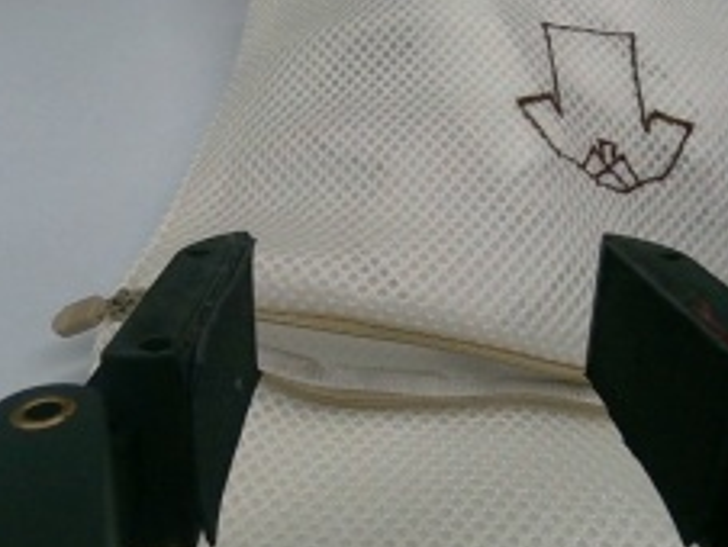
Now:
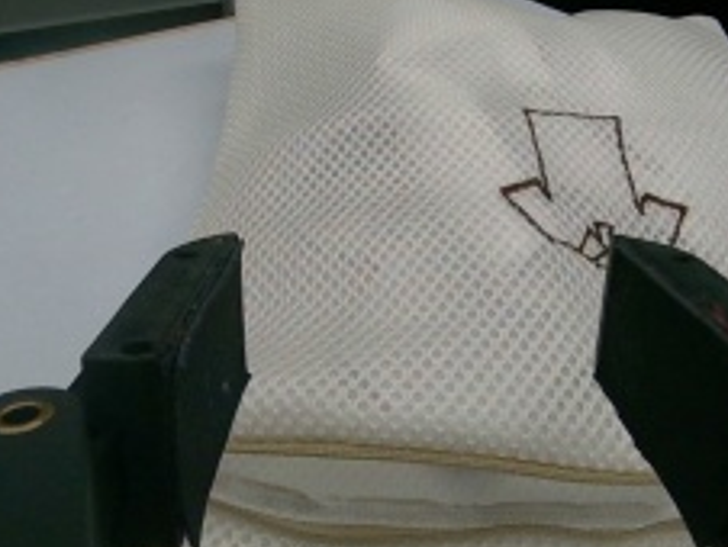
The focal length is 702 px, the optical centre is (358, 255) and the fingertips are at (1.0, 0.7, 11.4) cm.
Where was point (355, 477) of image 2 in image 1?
[365, 351]
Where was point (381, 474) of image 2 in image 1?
[389, 351]
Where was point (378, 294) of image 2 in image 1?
[392, 192]
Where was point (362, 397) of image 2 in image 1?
[381, 283]
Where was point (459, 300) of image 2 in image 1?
[472, 203]
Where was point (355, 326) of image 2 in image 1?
[374, 219]
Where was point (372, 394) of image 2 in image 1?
[390, 281]
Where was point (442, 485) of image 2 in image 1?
[446, 363]
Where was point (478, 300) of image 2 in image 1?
[489, 204]
